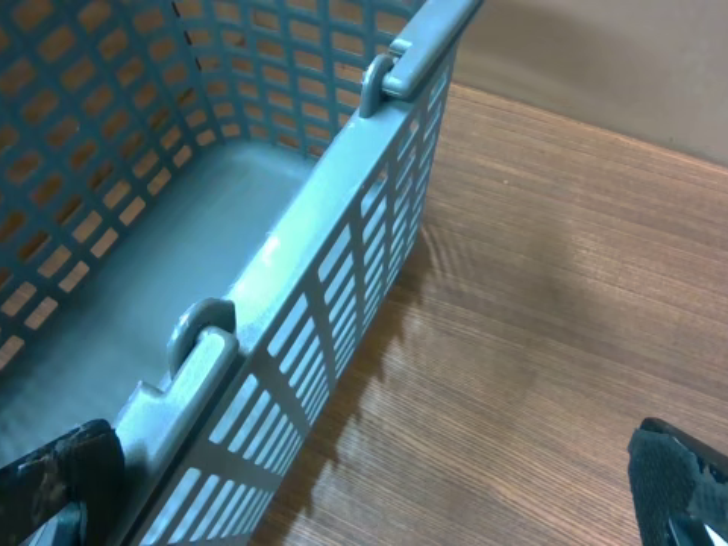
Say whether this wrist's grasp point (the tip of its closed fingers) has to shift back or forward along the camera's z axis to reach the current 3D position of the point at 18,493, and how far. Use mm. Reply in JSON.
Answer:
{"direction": "back", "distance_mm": 26}

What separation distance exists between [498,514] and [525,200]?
278mm

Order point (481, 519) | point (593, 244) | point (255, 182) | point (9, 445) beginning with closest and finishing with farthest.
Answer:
point (481, 519) < point (9, 445) < point (593, 244) < point (255, 182)

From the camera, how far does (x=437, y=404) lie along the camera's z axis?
0.381 meters

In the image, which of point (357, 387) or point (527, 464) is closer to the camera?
point (527, 464)

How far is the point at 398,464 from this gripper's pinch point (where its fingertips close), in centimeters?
28.9

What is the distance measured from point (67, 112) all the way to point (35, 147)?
33 millimetres

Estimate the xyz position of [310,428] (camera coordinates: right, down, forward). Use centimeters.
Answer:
(-3.7, 10.8, 34.3)

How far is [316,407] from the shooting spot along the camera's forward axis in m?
0.330

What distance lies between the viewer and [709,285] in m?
0.409

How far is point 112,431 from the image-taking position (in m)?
0.089

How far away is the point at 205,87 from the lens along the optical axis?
44.5 cm

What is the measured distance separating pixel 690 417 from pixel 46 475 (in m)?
0.416

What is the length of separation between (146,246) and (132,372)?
116mm

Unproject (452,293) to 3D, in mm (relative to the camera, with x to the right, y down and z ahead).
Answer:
(77, 18, 427)

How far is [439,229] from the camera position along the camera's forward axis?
0.460 m

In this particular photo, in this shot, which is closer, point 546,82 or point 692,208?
point 692,208

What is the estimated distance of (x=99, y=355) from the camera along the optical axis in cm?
39.9

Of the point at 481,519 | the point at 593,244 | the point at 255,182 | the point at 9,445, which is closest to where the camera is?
the point at 481,519

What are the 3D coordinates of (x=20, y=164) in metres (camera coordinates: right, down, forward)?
(-0.229, -0.072, 0.333)

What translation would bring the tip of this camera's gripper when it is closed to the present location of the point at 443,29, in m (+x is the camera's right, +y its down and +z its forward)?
(0.029, -0.131, 0.099)

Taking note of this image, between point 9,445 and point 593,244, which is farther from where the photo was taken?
point 593,244

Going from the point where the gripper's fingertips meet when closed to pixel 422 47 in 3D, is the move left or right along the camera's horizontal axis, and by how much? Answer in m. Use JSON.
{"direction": "right", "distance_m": 0.020}

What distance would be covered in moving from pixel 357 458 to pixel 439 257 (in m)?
0.187

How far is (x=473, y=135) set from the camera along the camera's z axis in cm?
51.4

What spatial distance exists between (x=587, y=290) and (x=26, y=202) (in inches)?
17.18

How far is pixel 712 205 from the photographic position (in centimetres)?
44.7
